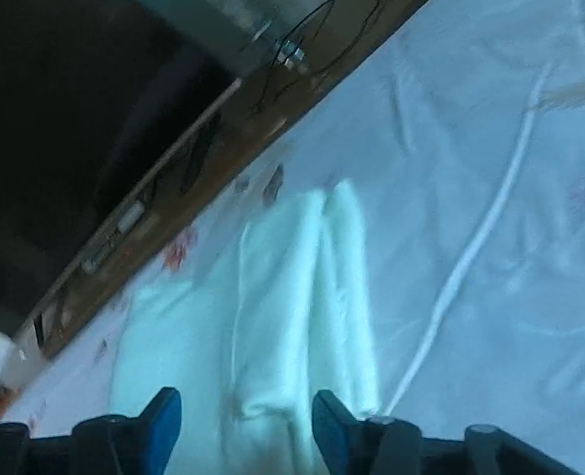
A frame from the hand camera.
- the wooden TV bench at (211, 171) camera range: 905 mm
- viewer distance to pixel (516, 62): 259 mm
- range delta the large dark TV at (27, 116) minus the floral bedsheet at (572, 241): 712 mm
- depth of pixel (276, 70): 964 mm
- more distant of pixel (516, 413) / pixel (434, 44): pixel (434, 44)
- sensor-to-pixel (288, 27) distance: 987 mm
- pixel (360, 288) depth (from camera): 246 mm
